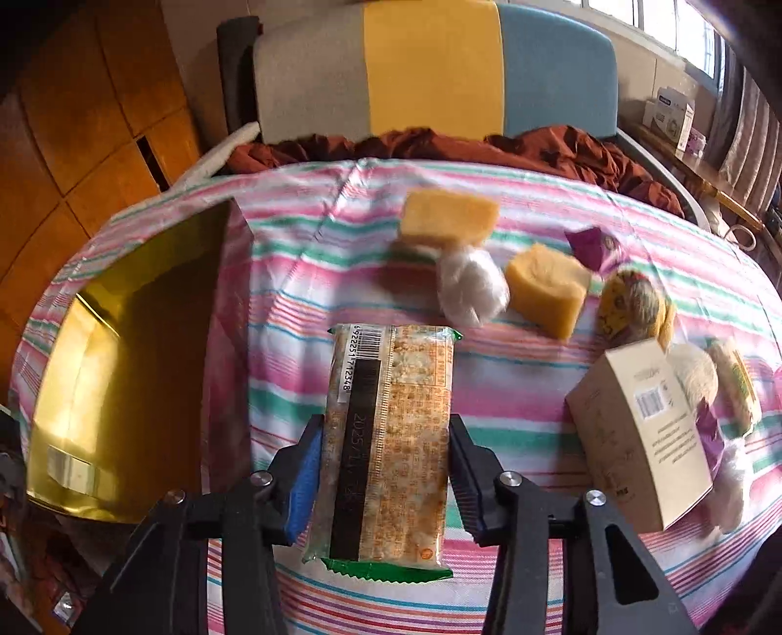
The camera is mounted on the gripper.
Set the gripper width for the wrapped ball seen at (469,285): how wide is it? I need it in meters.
0.044
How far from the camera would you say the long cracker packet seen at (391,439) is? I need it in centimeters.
10.0
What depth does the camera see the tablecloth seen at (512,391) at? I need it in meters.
0.166
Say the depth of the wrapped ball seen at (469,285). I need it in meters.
0.175
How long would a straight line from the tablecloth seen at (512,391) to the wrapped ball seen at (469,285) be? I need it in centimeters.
6.9
